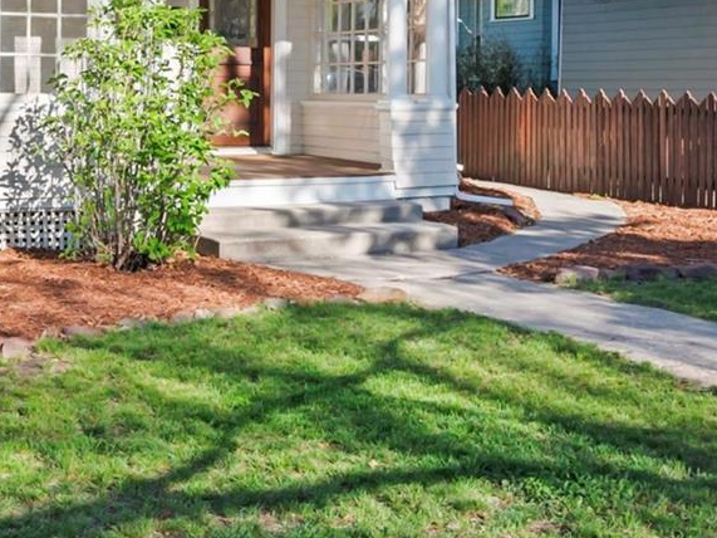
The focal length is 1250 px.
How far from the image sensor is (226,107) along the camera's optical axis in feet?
41.6

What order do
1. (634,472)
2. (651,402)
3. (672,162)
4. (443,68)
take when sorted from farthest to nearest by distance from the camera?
(672,162)
(443,68)
(651,402)
(634,472)

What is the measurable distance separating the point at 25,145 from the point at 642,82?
38.2ft

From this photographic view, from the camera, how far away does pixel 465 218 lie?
40.0 feet

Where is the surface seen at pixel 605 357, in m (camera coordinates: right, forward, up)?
(1.21, 6.63, -0.42)

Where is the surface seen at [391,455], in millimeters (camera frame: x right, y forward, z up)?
(106, 4797, -678)

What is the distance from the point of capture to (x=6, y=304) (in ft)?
24.3

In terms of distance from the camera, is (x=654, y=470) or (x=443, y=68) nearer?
(x=654, y=470)

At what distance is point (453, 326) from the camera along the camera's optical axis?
7.22 meters

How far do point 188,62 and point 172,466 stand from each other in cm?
493

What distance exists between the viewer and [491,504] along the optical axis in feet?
14.3

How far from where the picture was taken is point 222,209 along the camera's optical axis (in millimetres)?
10661

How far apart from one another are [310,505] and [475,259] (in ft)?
20.5

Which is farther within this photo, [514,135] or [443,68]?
[514,135]

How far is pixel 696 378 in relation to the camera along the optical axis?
6.33 meters

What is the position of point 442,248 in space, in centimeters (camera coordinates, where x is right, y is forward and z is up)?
(69, 1094, 19)

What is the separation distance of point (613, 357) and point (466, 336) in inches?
30.0

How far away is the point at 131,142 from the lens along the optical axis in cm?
864

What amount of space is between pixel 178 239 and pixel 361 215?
2411 mm

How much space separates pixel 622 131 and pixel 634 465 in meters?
10.7

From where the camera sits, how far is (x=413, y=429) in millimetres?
5115

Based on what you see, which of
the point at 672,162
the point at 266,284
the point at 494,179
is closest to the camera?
the point at 266,284
